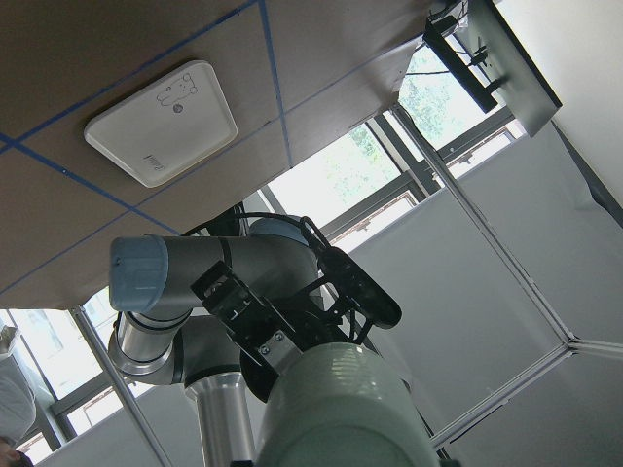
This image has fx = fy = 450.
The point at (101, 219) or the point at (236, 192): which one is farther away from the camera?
The point at (236, 192), by depth.
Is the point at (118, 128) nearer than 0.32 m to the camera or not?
No.
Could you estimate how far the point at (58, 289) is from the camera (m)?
The point at (58, 289) sits about 1.174 m away.
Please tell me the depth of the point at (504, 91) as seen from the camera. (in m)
Depth: 1.171 m.
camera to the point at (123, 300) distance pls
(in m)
The camera is 0.432 m from the point at (123, 300).
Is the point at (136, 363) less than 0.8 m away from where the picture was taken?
Yes.
